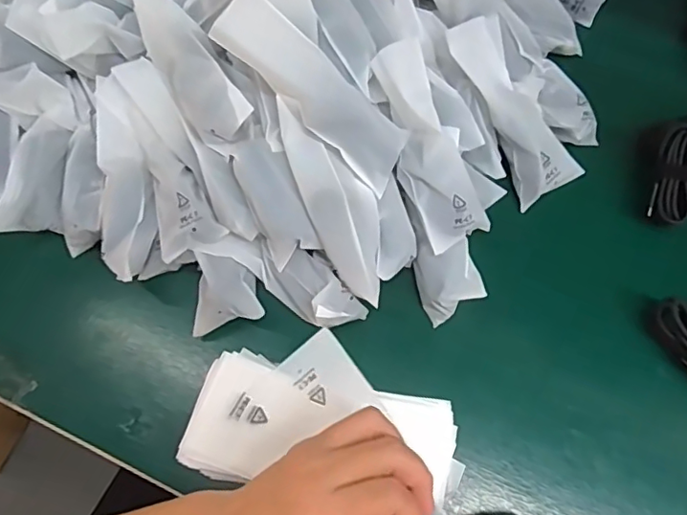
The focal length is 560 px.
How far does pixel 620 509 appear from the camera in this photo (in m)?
0.362

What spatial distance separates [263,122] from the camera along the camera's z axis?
1.319ft

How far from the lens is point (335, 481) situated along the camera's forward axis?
11.57 inches

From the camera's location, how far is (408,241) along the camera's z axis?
41.0 cm

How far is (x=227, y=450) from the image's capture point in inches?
15.08

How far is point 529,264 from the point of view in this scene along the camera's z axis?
42.7 cm

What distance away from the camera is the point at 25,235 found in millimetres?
461

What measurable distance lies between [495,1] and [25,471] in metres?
1.156

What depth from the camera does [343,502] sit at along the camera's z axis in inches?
11.31

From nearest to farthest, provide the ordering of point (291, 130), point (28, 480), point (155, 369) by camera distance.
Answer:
point (291, 130) → point (155, 369) → point (28, 480)

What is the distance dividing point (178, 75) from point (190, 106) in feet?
0.086

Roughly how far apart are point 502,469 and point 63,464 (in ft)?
3.319

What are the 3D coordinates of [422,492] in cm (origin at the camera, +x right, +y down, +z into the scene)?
(4.6, 13.2, 31.1)

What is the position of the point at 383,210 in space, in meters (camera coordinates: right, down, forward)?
(0.030, -0.035, 0.404)

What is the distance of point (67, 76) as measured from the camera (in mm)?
467

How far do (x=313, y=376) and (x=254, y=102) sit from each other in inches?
7.90

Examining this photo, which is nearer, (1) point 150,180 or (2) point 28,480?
(1) point 150,180

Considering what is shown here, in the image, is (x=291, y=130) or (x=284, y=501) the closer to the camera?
(x=284, y=501)

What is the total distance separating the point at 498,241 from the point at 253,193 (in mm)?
192

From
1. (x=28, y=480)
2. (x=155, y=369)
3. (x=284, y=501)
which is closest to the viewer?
(x=284, y=501)

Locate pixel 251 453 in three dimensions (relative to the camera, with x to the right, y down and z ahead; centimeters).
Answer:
(-6.1, 13.2, 38.2)

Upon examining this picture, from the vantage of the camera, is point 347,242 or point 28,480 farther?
point 28,480

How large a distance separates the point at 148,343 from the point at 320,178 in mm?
181
